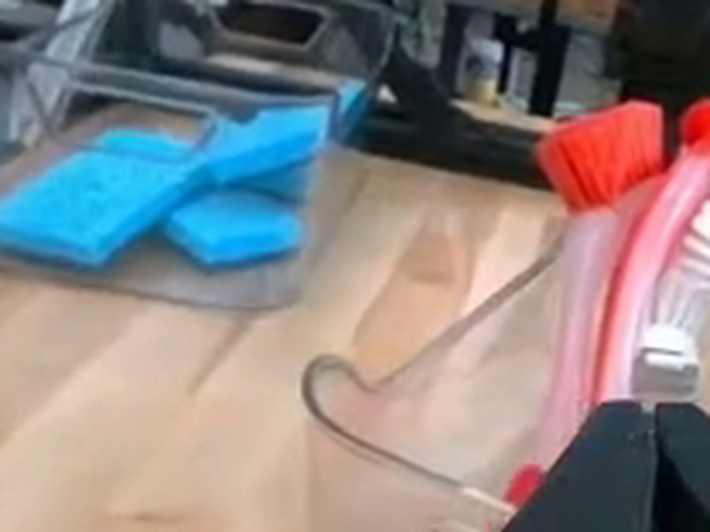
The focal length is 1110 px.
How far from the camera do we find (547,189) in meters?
0.745

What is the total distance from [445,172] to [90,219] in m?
0.287

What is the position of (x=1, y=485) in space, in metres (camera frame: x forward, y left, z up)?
(0.388, 0.112, -0.072)

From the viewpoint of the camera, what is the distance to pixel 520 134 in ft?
2.624

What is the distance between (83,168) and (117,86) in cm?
4.6

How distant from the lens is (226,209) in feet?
1.881

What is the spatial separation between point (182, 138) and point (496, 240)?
0.613ft

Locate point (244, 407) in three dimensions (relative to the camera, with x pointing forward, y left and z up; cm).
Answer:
(45.2, 4.1, -5.6)

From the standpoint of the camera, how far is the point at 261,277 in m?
0.544

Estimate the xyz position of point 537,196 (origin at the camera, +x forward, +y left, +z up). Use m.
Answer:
(0.733, -0.123, 0.047)

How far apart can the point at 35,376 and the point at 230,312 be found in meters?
0.099

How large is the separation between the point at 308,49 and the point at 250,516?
0.424 m

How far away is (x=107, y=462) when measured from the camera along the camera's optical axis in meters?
0.408

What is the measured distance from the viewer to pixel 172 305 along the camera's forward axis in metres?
0.528

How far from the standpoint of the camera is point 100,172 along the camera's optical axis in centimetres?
56.6

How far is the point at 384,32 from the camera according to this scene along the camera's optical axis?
2.293ft

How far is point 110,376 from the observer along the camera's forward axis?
46.2 centimetres

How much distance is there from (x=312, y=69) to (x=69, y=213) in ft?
0.844
